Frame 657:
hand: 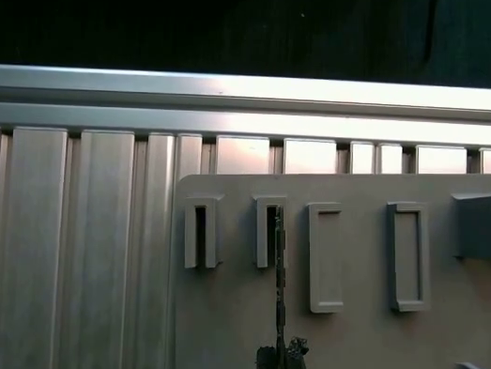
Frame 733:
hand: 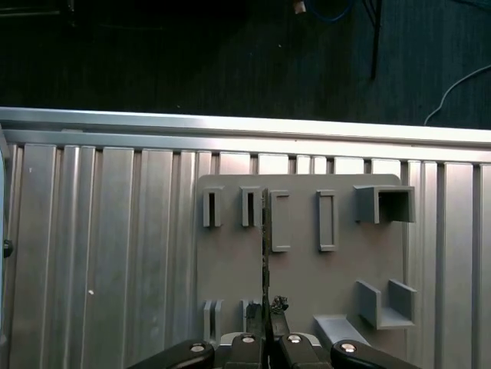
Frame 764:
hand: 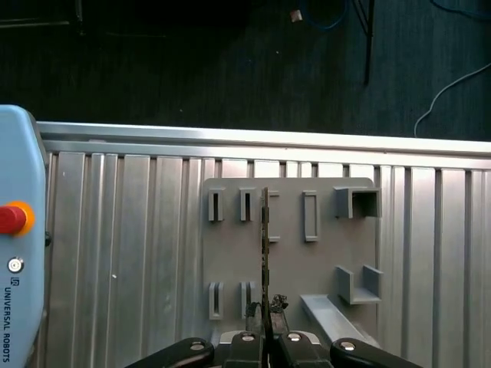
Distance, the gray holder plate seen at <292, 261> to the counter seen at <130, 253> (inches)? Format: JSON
{"value_in": 7.6}
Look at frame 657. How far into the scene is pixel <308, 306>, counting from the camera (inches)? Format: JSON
{"value_in": 8.0}
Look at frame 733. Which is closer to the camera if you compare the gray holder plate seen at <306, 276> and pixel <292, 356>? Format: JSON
{"value": "pixel <292, 356>"}
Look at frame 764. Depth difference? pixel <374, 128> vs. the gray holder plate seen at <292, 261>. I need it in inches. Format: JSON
{"value_in": 32.5}
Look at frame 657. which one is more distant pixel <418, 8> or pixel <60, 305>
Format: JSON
{"value": "pixel <418, 8>"}
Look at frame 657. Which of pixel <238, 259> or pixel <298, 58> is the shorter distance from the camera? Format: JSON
{"value": "pixel <238, 259>"}
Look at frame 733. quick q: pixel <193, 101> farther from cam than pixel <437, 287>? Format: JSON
{"value": true}
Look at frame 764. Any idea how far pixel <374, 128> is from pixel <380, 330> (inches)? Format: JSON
{"value_in": 38.4}
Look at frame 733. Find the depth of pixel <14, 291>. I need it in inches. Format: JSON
{"value_in": 11.8}
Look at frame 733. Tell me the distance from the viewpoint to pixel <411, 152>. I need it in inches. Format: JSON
{"value_in": 12.5}
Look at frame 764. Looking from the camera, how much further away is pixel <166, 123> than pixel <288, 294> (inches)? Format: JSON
{"value_in": 31.4}
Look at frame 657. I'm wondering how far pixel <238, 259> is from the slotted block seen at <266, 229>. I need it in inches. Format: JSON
{"value_in": 1.2}
